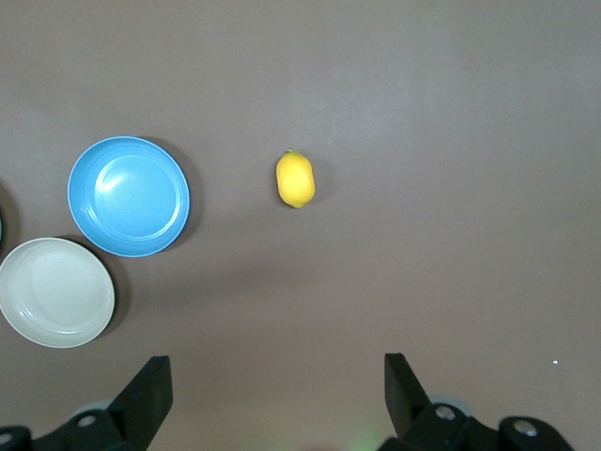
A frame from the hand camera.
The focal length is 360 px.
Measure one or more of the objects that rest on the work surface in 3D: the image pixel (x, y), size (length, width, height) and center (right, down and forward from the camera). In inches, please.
blue plate: [128, 195], [7.6, 7.6, 0.9], [-11.1, -1.9, 23.9] in

